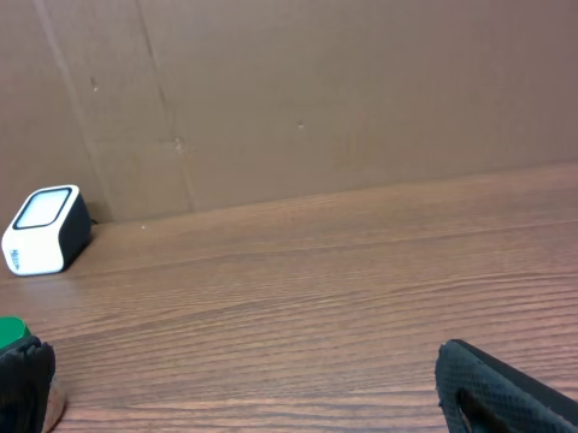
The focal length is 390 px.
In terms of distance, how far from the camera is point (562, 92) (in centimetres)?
57.4

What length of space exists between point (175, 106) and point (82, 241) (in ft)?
0.83

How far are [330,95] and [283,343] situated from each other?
368mm

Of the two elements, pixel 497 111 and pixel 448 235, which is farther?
pixel 497 111

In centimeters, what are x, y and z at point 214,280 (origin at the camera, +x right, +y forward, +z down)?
(-8.8, 45.4, 7.6)

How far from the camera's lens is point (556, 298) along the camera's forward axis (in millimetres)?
362

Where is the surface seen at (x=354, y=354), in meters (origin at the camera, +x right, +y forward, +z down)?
(0.054, 0.331, 0.114)

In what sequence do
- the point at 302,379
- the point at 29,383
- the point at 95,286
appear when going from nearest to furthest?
the point at 29,383 < the point at 302,379 < the point at 95,286

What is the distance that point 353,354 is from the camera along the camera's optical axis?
331mm

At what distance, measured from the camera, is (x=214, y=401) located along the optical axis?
30.4cm

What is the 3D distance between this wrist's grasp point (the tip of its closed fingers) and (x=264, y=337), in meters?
0.28

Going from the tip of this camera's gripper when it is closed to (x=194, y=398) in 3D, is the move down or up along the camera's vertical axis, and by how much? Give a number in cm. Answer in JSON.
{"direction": "down", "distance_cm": 11.2}

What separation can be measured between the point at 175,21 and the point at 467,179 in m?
0.48

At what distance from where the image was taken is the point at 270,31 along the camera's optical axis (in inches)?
20.88

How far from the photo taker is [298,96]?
57.0cm

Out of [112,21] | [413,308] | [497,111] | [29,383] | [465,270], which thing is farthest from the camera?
[497,111]

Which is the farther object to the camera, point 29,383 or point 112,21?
point 112,21

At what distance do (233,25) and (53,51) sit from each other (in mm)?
265

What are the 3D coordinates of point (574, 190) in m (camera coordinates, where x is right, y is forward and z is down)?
(0.364, 0.533, -0.033)

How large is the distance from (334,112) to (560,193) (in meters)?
0.31

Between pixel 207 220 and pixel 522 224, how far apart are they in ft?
1.37

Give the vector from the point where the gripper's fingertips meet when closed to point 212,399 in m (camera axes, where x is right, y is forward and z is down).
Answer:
(-0.051, 0.210, 0.111)

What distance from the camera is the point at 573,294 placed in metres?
0.36

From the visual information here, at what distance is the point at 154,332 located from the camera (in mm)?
385

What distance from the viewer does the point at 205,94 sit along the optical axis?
0.57m

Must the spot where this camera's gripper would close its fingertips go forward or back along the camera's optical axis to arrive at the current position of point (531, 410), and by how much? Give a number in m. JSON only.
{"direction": "back", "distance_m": 0.026}

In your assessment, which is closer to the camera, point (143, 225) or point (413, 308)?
point (413, 308)
